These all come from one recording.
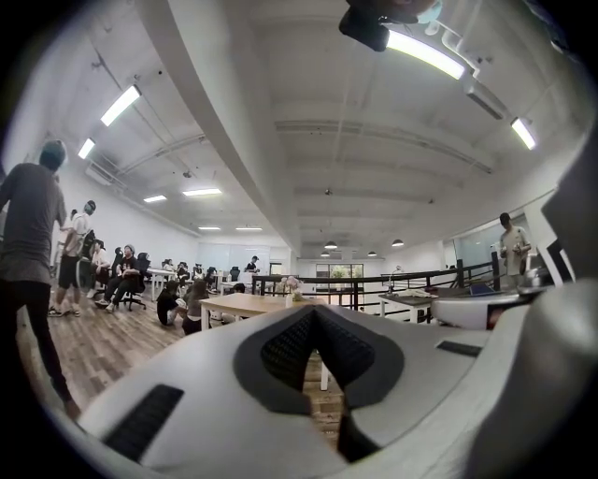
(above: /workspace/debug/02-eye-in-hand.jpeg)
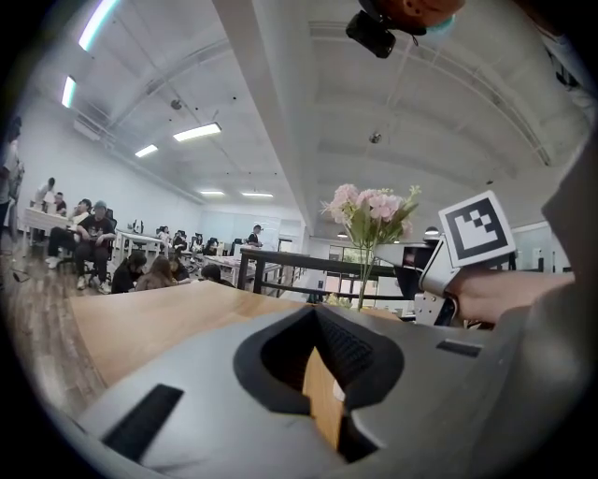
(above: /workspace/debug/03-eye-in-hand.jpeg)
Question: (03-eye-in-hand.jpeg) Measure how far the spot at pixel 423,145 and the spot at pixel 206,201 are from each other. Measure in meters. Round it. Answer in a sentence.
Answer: It comes to 7.7 m.

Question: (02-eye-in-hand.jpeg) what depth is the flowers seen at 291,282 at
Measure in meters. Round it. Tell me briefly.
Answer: Estimated at 1.2 m.

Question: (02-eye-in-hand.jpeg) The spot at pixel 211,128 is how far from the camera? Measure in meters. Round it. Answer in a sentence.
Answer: That's 0.9 m.

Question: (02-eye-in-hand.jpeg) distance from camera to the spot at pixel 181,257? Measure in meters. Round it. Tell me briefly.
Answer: 5.4 m from the camera.

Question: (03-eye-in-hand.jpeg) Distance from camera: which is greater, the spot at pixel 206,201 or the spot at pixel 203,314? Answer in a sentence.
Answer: The spot at pixel 206,201 is further.

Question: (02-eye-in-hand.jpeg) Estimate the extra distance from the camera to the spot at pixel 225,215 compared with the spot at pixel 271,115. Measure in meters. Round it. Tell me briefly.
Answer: by 4.3 m

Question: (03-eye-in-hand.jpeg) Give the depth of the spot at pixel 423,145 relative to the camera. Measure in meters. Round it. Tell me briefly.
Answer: Roughly 2.2 m.

